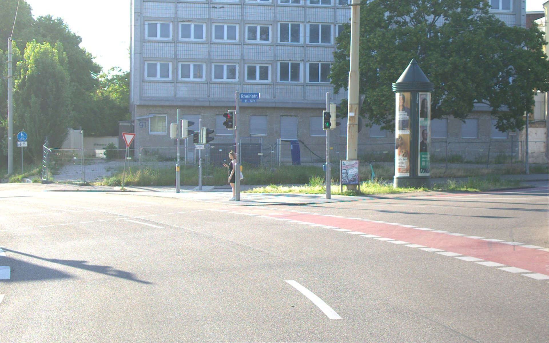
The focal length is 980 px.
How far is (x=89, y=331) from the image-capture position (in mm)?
8549

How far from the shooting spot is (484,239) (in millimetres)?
16955

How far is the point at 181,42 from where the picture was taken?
6705 centimetres

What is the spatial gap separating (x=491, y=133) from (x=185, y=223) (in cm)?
5232

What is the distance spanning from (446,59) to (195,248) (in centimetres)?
3613

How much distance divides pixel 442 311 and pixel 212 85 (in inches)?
2305

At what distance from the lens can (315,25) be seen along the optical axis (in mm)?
68487

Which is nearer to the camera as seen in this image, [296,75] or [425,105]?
[425,105]

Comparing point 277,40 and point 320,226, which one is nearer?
point 320,226

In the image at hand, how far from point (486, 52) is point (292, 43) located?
62.2 ft

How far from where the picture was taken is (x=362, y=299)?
1040 centimetres

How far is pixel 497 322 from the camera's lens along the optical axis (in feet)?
29.5

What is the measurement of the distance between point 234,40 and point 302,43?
4.80 meters

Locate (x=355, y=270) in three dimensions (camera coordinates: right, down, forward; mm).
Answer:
(1095, 1346, 12958)

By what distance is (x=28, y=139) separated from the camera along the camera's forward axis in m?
61.0

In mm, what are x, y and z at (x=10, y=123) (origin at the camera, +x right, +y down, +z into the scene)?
(-18375, -3115, 68590)

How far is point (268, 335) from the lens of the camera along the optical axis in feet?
27.4

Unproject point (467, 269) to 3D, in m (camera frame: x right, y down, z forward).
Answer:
(2.52, 1.31, 12.69)

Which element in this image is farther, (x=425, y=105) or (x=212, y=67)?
(x=212, y=67)

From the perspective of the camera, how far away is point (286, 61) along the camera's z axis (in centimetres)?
6832

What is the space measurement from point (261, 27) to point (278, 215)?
4574cm

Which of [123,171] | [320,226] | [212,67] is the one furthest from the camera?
[212,67]

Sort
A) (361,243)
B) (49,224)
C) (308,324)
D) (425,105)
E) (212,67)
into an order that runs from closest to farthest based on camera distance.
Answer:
(308,324) → (361,243) → (49,224) → (425,105) → (212,67)
